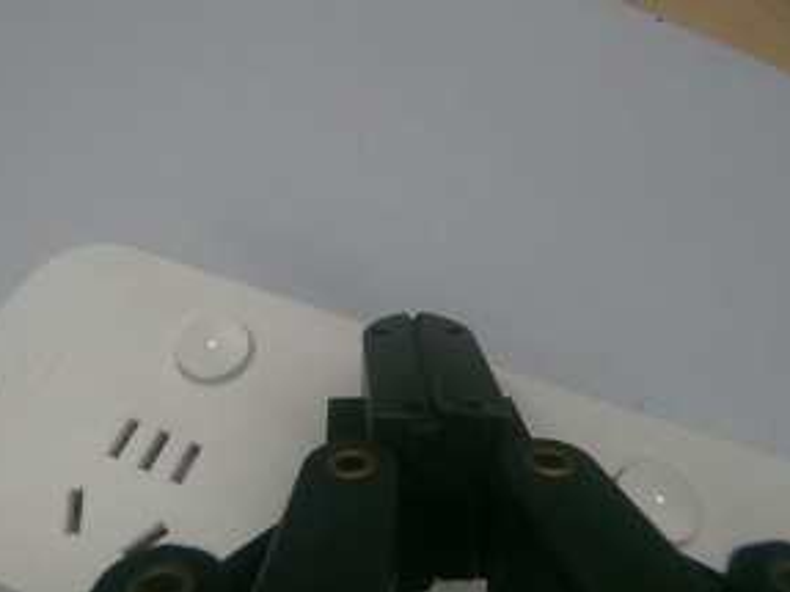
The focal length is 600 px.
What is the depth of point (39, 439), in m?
0.10
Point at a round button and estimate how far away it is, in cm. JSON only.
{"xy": [216, 345], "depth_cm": 11.3}
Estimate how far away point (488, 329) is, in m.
0.15
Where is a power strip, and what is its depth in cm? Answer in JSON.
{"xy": [114, 430], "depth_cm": 10.5}
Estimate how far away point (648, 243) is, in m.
0.17
